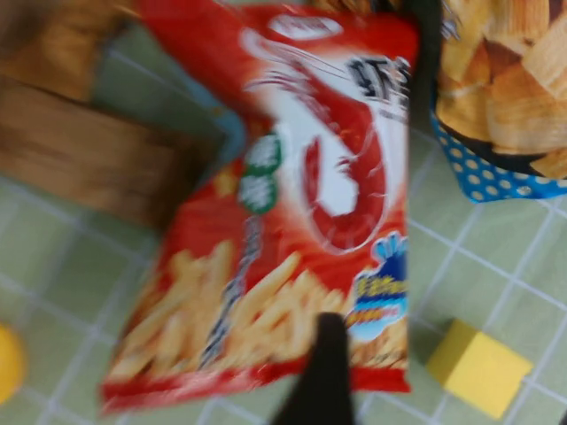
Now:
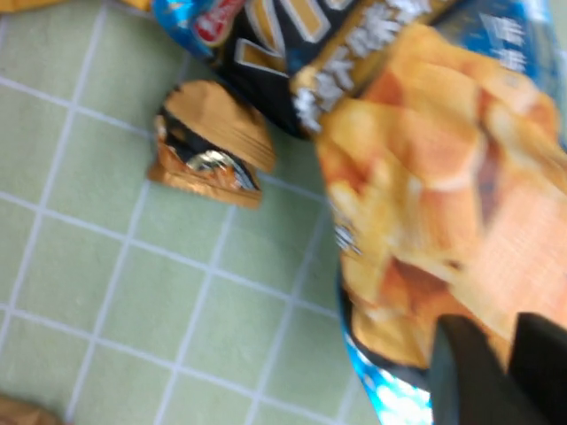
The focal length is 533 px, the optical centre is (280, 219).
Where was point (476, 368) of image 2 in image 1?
on the gripper
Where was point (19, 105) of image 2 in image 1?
out of view
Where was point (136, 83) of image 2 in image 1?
out of view
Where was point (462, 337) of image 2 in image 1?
on the gripper
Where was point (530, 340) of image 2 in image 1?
on the gripper
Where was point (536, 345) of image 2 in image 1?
on the gripper
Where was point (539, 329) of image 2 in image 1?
on the gripper
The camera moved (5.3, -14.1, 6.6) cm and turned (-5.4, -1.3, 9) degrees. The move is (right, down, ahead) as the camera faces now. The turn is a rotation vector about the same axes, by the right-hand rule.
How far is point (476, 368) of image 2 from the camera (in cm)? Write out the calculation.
In image 1: it moves with the camera, so can't triangulate
Estimated depth: about 8.6 cm
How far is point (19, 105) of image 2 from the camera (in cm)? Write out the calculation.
In image 1: out of view, so can't triangulate
Estimated depth: about 22.7 cm
